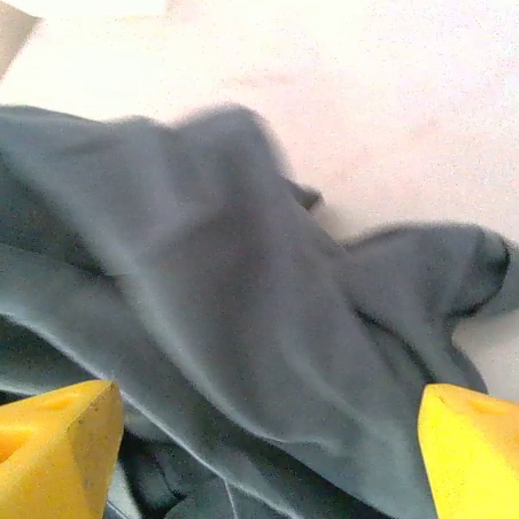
From this vantage point, how far off is the grey cloth at pixel (147,255) in mm? No need to be exact. Digits only. -> 119
What's the sideways correction so the jaws line up with the grey cloth at pixel (147,255) in mm? No need to be exact. Digits only. Positive means right. -> -33
Where does the grey cloth at pixel (147,255) lie vertically with respect to the gripper's line of approach, according to the wrist camera in mm? No need to be exact. Digits only. Use signs: + is down. -> -16
